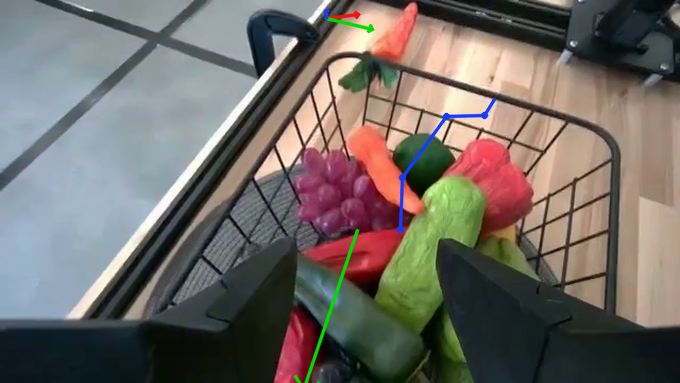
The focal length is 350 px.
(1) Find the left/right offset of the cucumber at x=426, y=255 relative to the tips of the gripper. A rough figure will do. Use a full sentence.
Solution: With respect to the gripper tips, the lateral displacement of the cucumber at x=426, y=255 is 4 cm to the right.
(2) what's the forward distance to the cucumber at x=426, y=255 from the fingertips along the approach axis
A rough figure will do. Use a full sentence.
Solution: The approach-axis offset between the TCP and the cucumber at x=426, y=255 is 9 cm.
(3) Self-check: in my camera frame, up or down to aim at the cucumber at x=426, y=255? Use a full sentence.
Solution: To be aimed dead at the cucumber at x=426, y=255, I should move in my camera view down.
